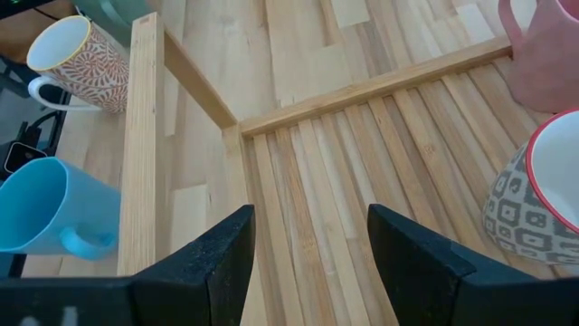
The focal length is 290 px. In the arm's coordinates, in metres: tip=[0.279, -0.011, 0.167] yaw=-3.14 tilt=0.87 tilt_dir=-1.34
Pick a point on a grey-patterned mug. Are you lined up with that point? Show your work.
Grey-patterned mug: at (531, 206)
Spot straight below the gripper: (348, 275)
Error right in the picture ≈ 0.111 m
Error up in the picture ≈ 0.022 m
Picture right, in the arm's axes = (cos(yaw), sin(yaw)) = (cos(-3.14), sin(-3.14)) = (-1.000, -0.002)
Picture up, in the arm's axes = (-sin(yaw), cos(yaw)) = (0.002, -1.000)
Move = error right * picture right + error up * picture up = 0.111 * (-1.000, -0.002) + 0.022 * (0.002, -1.000) = (-0.111, -0.022) m
Target = tip + move = (0.279, -0.011) + (-0.111, -0.022) = (0.168, -0.033) m
Distance to move = sqrt((-0.111)^2 + (-0.022)^2) = 0.113 m
Lined up (within 0.02 m)? 0.113 >= 0.02, so no
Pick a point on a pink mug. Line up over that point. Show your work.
Pink mug: at (544, 76)
Spot straight below the gripper: (348, 275)
Error right in the picture ≈ 0.179 m
Error up in the picture ≈ 0.146 m
Picture right, in the arm's axes = (cos(yaw), sin(yaw)) = (cos(-3.14), sin(-3.14)) = (-1.000, -0.002)
Picture up, in the arm's axes = (-sin(yaw), cos(yaw)) = (0.002, -1.000)
Move = error right * picture right + error up * picture up = 0.179 * (-1.000, -0.002) + 0.146 * (0.002, -1.000) = (-0.179, -0.146) m
Target = tip + move = (0.279, -0.011) + (-0.179, -0.146) = (0.100, -0.157) m
Distance to move = sqrt((-0.179)^2 + (-0.146)^2) = 0.231 m
Lined up to begin with (within 0.02 m)? 0.231 >= 0.02, so no
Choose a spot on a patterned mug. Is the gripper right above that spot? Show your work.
Patterned mug: at (77, 62)
Spot straight below the gripper: (348, 275)
Error right in the picture ≈ -0.275 m
Error up in the picture ≈ 0.220 m
Picture right, in the arm's axes = (cos(yaw), sin(yaw)) = (cos(-3.14), sin(-3.14)) = (-1.000, -0.002)
Picture up, in the arm's axes = (-sin(yaw), cos(yaw)) = (0.002, -1.000)
Move = error right * picture right + error up * picture up = -0.275 * (-1.000, -0.002) + 0.220 * (0.002, -1.000) = (0.275, -0.219) m
Target = tip + move = (0.279, -0.011) + (0.275, -0.219) = (0.554, -0.230) m
Distance to move = sqrt(0.275^2 + (-0.219)^2) = 0.352 m
Lined up (within 0.02 m)? 0.352 >= 0.02, so no
